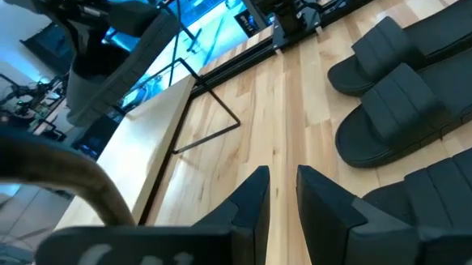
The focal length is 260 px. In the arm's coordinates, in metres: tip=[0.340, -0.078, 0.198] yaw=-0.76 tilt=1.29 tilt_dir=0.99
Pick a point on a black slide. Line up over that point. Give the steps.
Black slide: at (418, 44)
Spot straight below the gripper: below the image
Error right in the image ≈ 0.152 m
Error up in the image ≈ 0.288 m
Image right, in the arm's axes = (cos(yaw), sin(yaw)) = (cos(-0.76), sin(-0.76)) = (0.725, -0.689)
Image up, in the arm's axes = (-sin(yaw), cos(yaw)) = (0.689, 0.725)
Move = error right · image right + error up · image up = 0.152 · (0.725, -0.689) + 0.288 · (0.689, 0.725) = (0.309, 0.104) m
New position = tip + move = (0.340, -0.078) + (0.309, 0.104) = (0.649, 0.026) m
Distance to move = √(0.309² + 0.104²) = 0.326 m
Lined up before the move (within 0.02 m)? 0.326 ≥ 0.02, so no
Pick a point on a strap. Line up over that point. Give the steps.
Strap: at (384, 49)
Spot straight below the gripper: below the image
Error right in the image ≈ 0.107 m
Error up in the image ≈ 0.277 m
Image right, in the arm's axes = (cos(yaw), sin(yaw)) = (cos(-0.76), sin(-0.76)) = (0.725, -0.689)
Image up, in the arm's axes = (-sin(yaw), cos(yaw)) = (0.689, 0.725)
Move = error right · image right + error up · image up = 0.107 · (0.725, -0.689) + 0.277 · (0.689, 0.725) = (0.268, 0.127) m
New position = tip + move = (0.340, -0.078) + (0.268, 0.127) = (0.608, 0.049) m
Distance to move = √(0.268² + 0.127²) = 0.297 m
Lined up before the move (within 0.02 m)? 0.297 ≥ 0.02, so no
